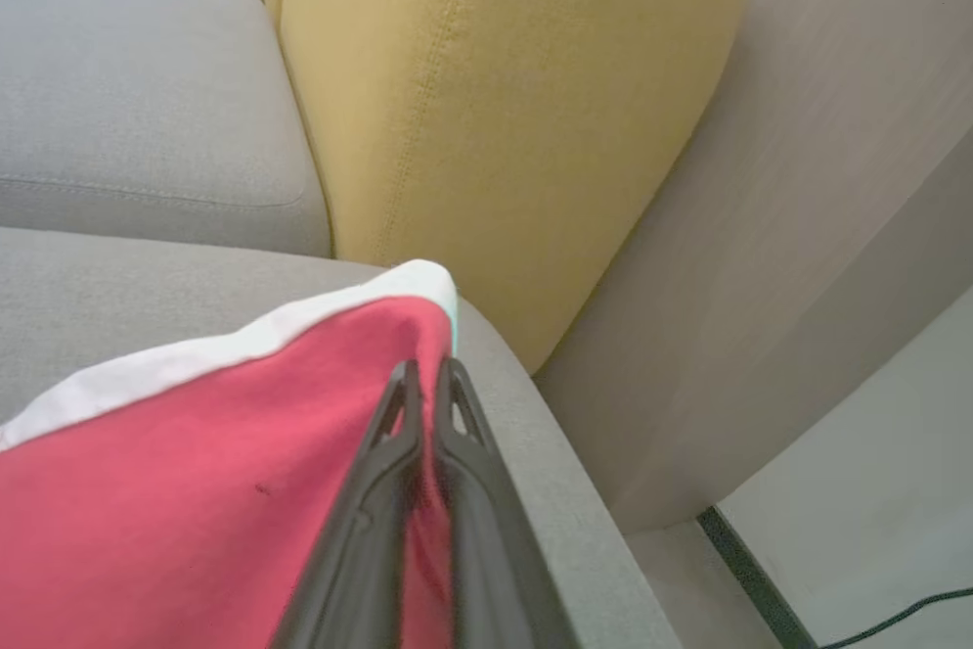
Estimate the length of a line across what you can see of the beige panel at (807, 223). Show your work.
Real span ~ 32.4 cm
Edge pixels: (680, 161), (955, 297)
Span in the image = sqrt((955 - 680)**2 + (297 - 161)**2) = 307 px
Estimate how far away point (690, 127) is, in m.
0.462
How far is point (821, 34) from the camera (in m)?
0.387
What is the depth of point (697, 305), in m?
0.501
